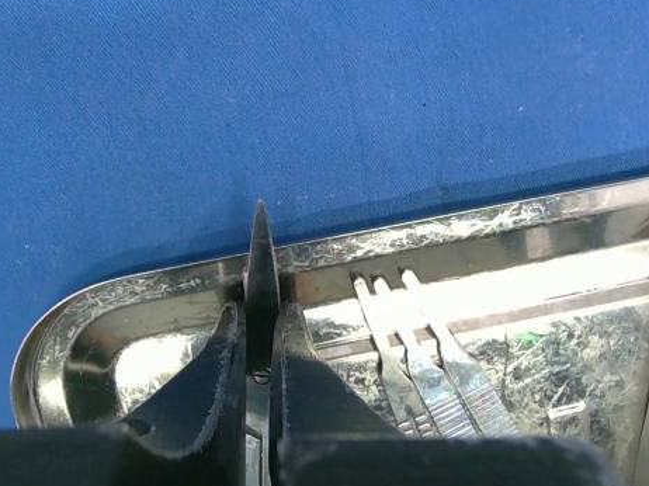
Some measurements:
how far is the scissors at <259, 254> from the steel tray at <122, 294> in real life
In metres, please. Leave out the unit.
0.040

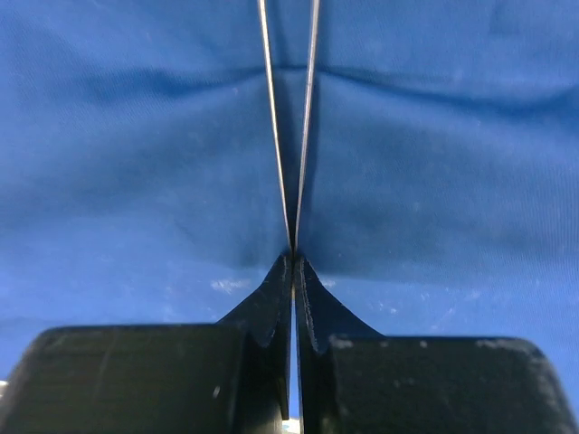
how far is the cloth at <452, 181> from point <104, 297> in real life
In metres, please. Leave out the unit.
0.162

